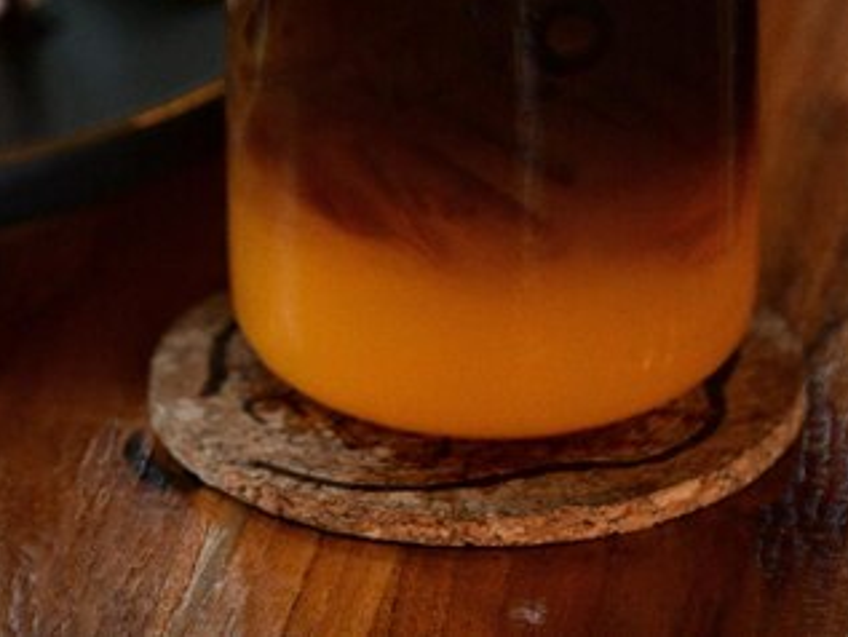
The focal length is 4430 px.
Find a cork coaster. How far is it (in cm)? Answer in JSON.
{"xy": [466, 472], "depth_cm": 63.6}
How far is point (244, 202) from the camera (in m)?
0.656
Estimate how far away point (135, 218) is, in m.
0.719
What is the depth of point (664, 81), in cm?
63.0
